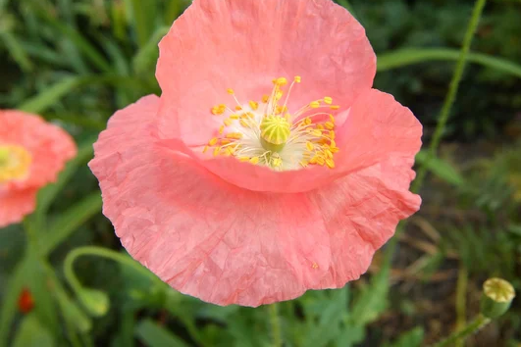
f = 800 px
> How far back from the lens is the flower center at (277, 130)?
~7.4 inches.
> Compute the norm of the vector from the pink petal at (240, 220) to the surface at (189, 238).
~0.4 inches.
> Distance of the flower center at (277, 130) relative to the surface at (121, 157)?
~1.5 inches.
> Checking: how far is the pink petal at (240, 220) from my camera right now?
~6.5 inches.
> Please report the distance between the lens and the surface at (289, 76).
~7.5 inches.
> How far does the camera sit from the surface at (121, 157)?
~6.6 inches.
